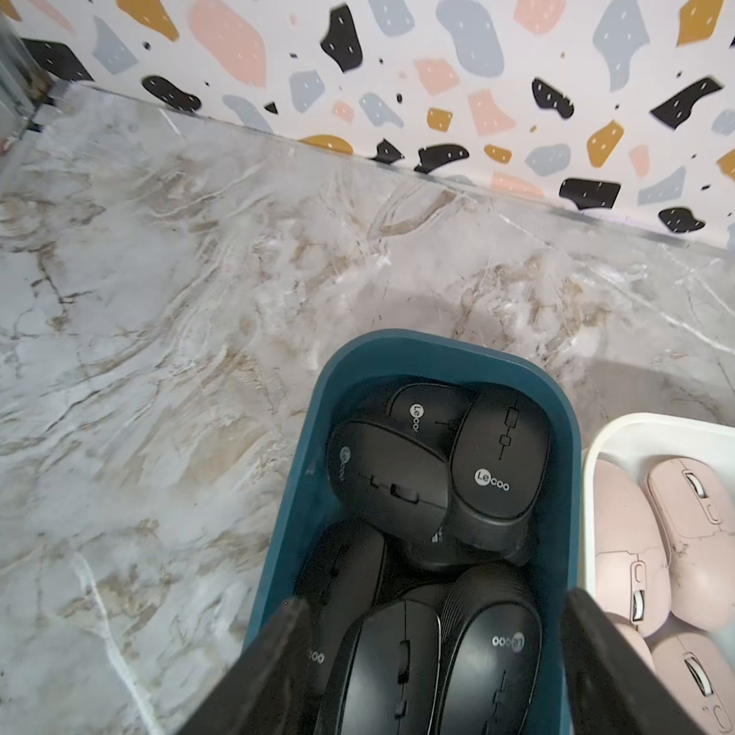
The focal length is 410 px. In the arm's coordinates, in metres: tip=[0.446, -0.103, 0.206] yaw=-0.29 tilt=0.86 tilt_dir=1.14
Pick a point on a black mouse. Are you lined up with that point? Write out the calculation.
Black mouse: at (501, 442)
Spot straight below the gripper: (384, 581)
Gap right in the image ≈ 0.068 m
Gap up in the image ≈ 0.073 m
Image right, in the arm's axes = (cos(yaw), sin(yaw)) = (cos(-0.29), sin(-0.29)) = (0.958, -0.286)
Image up, in the arm's axes = (-sin(yaw), cos(yaw)) = (0.286, 0.958)
Move = gap right × image right + gap up × image up = 0.068 × (0.958, -0.286) + 0.073 × (0.286, 0.958) = (0.086, 0.050) m
New position = tip + move = (0.446, -0.103) + (0.086, 0.050) = (0.532, -0.053) m
Length of the move = √(0.086² + 0.050²) = 0.099 m
Lined up (within 0.02 m)? 0.099 ≥ 0.02, so no
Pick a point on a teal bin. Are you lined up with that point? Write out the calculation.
Teal bin: at (387, 356)
Spot straight below the gripper: (384, 581)
Gap right in the image ≈ -0.003 m
Gap up in the image ≈ 0.126 m
Image right, in the arm's axes = (cos(yaw), sin(yaw)) = (cos(-0.29), sin(-0.29)) = (0.958, -0.286)
Image up, in the arm's axes = (-sin(yaw), cos(yaw)) = (0.286, 0.958)
Move = gap right × image right + gap up × image up = -0.003 × (0.958, -0.286) + 0.126 × (0.286, 0.958) = (0.033, 0.122) m
New position = tip + move = (0.446, -0.103) + (0.033, 0.122) = (0.479, 0.019) m
Length of the move = √(0.033² + 0.122²) = 0.126 m
Lined up (within 0.02 m)? 0.126 ≥ 0.02, so no
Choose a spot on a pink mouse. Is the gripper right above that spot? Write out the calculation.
Pink mouse: at (710, 568)
Spot straight below the gripper: (384, 581)
Gap right in the image ≈ 0.212 m
Gap up in the image ≈ 0.005 m
Image right, in the arm's axes = (cos(yaw), sin(yaw)) = (cos(-0.29), sin(-0.29)) = (0.958, -0.286)
Image up, in the arm's axes = (-sin(yaw), cos(yaw)) = (0.286, 0.958)
Move = gap right × image right + gap up × image up = 0.212 × (0.958, -0.286) + 0.005 × (0.286, 0.958) = (0.205, -0.056) m
New position = tip + move = (0.446, -0.103) + (0.205, -0.056) = (0.651, -0.159) m
Length of the move = √(0.205² + (-0.056)²) = 0.213 m
Lined up (within 0.02 m)? 0.213 ≥ 0.02, so no
